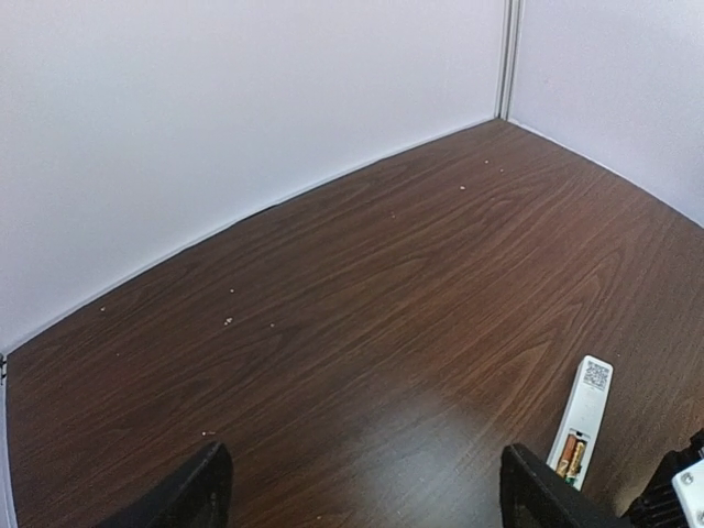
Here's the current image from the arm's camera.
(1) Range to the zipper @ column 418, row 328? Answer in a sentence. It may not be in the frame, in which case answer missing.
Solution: missing
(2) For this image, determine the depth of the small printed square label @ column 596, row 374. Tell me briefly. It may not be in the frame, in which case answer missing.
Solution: About 31.1 centimetres from the camera.
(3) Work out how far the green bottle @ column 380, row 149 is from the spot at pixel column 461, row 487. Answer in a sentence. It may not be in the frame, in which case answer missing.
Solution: missing
